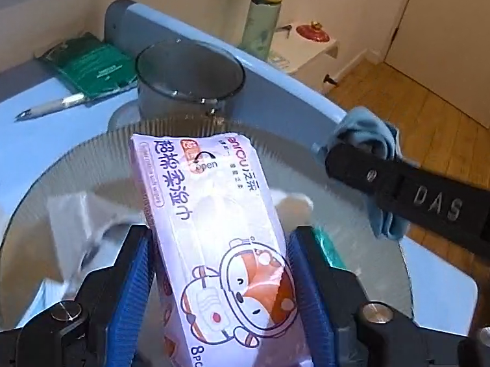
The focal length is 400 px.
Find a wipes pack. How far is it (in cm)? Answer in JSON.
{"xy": [218, 261], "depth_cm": 10.6}
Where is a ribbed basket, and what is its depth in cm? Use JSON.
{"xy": [91, 174], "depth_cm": 28.6}
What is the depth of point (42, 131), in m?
0.385
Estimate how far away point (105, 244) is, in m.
0.202
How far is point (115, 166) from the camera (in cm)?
30.3
